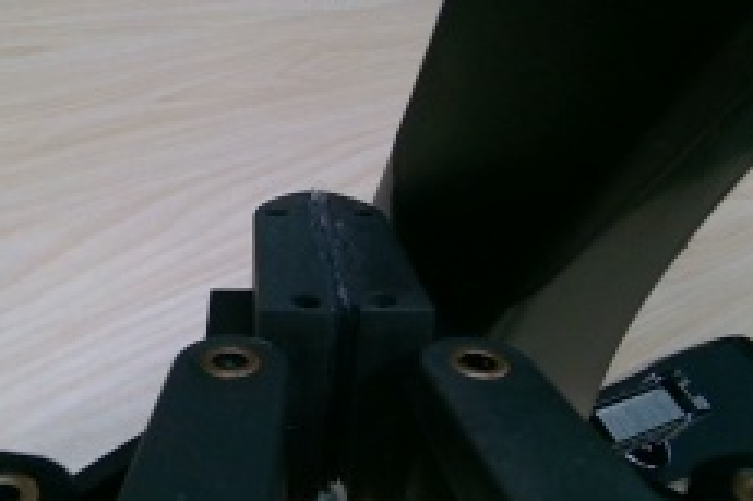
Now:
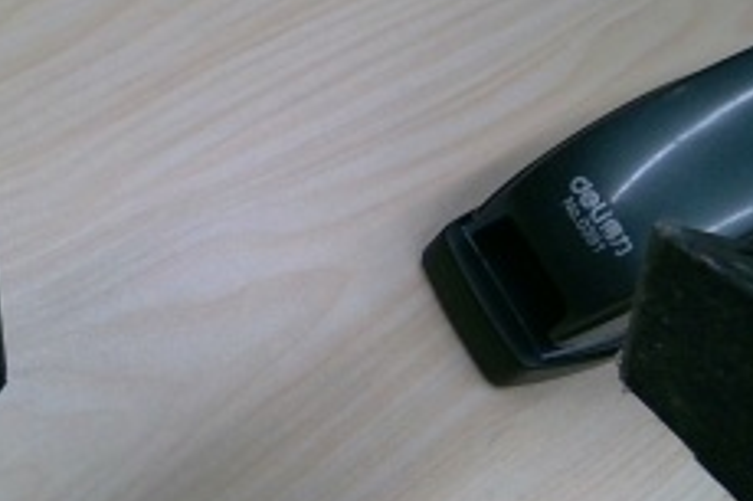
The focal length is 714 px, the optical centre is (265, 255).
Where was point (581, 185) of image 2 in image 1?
hidden
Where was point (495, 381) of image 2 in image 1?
out of view
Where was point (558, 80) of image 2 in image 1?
hidden
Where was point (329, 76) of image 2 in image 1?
hidden
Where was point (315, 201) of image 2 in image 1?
hidden
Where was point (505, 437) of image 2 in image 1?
out of view
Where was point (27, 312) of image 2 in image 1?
out of view
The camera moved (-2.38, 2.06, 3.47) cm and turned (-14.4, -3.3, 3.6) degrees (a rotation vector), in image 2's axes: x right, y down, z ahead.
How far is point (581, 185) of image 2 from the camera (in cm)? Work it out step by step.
In image 1: hidden, so can't triangulate
Depth by eye: about 17.1 cm
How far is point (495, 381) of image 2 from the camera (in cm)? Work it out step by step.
In image 1: out of view, so can't triangulate
Depth by eye: about 18.9 cm
